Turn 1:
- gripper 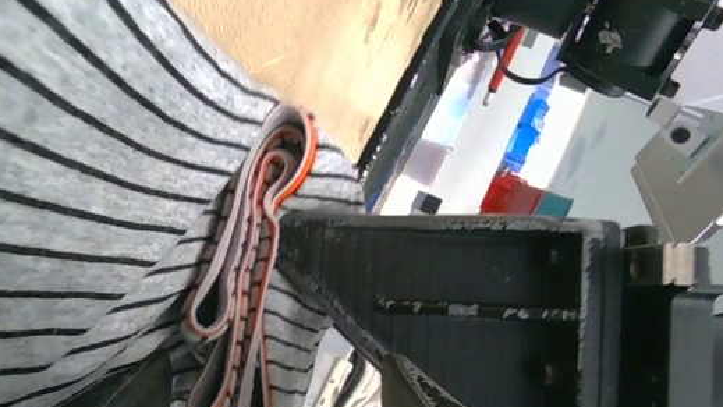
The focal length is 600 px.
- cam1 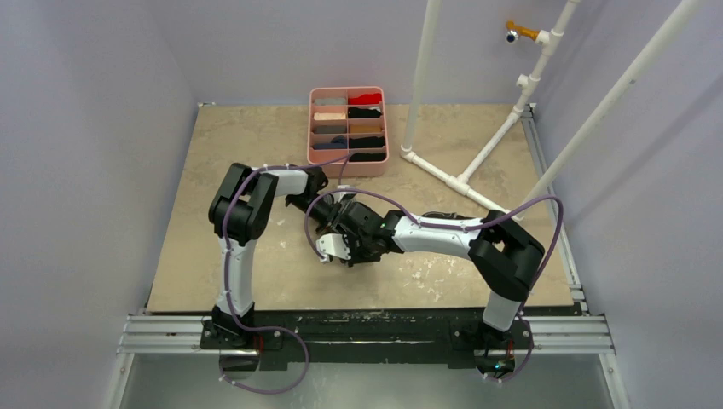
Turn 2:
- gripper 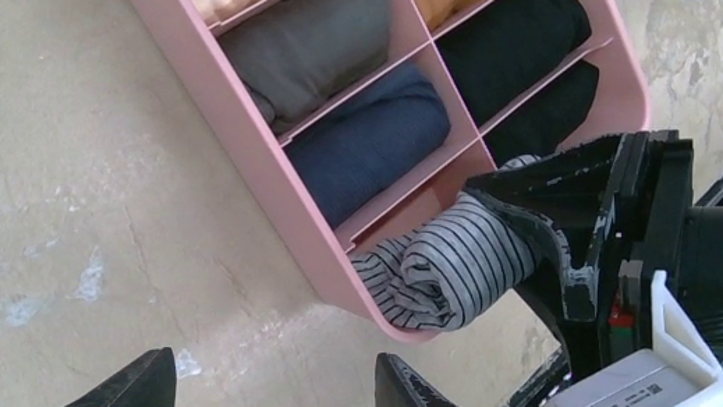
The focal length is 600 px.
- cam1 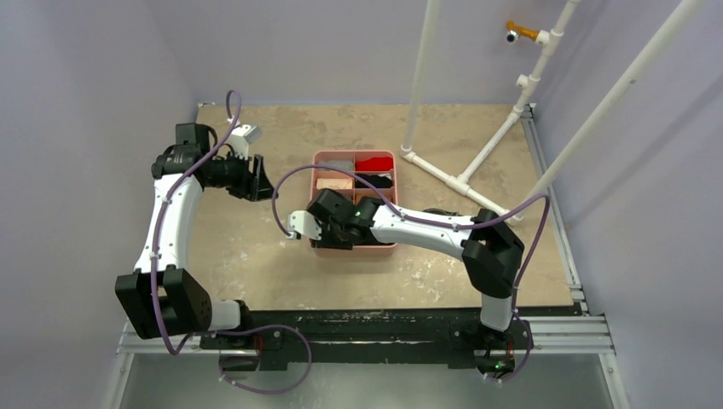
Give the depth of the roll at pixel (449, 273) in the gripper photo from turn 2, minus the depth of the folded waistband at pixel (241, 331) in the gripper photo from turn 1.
12.2 cm
